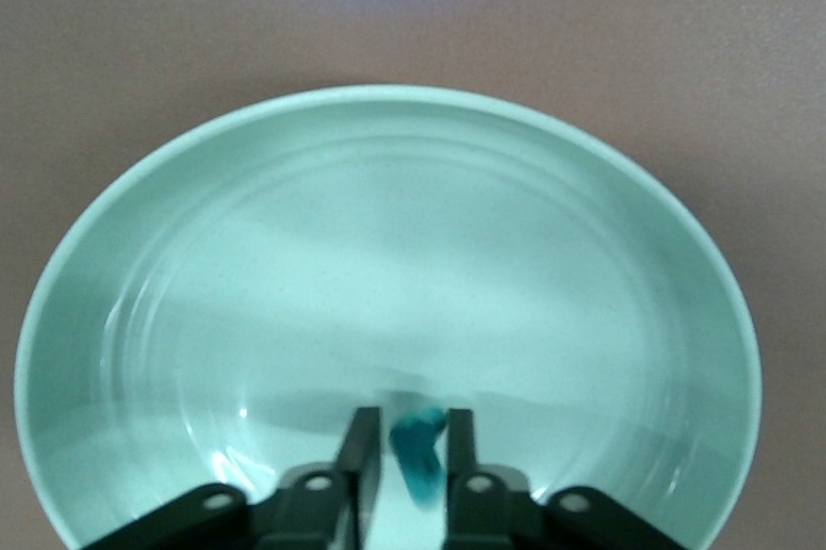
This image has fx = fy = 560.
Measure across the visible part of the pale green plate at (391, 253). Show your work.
Real size ~ 17.7 cm
Edges: (27, 314), (751, 323)
Size in the image = sqrt((751 - 27)**2 + (323 - 314)**2) = 724 px
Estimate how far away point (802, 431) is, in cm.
18.5
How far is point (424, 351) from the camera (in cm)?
16.8
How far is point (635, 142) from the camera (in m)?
0.15
